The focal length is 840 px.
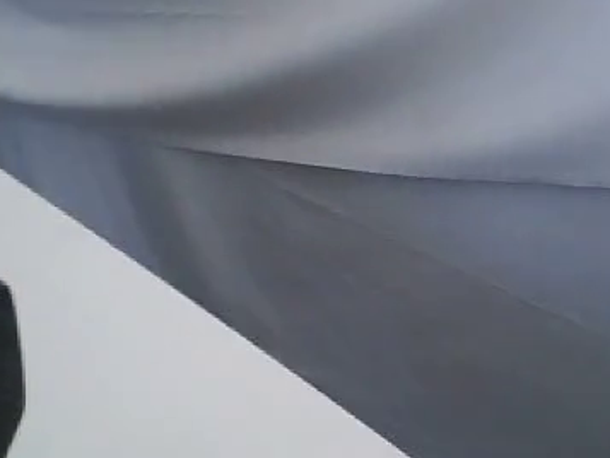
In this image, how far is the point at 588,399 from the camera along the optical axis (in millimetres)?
1004

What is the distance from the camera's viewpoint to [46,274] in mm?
568

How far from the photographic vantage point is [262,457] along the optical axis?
0.48 m

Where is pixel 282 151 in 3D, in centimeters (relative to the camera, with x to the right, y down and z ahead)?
(-2.9, -10.1, 109.3)

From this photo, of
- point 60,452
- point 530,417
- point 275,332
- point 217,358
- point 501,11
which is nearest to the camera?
point 60,452

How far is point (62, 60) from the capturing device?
119.2cm

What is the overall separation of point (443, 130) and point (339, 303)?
0.995 ft

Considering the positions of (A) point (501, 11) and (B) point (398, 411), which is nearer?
(A) point (501, 11)

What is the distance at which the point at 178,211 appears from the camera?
123.2 centimetres

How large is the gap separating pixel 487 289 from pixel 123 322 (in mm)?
586

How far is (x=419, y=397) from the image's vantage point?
44.04 inches

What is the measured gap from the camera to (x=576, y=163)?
89.8 centimetres

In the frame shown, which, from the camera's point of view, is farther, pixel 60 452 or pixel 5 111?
pixel 5 111

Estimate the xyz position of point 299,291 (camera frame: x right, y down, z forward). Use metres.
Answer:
(-0.007, 0.085, 1.171)

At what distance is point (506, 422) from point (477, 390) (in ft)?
0.17

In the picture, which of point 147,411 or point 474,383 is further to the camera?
point 474,383

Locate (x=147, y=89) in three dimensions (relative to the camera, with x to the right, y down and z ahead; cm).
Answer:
(-21.0, -18.7, 113.0)

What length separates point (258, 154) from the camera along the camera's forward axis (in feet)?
3.67

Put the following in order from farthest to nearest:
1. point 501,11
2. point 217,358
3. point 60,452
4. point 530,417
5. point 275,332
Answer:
point 275,332 → point 530,417 → point 501,11 → point 217,358 → point 60,452

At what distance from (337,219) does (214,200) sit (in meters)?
0.20

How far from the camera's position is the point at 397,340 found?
3.661 ft

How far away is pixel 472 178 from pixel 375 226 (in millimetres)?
162

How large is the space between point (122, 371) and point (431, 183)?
22.79 inches
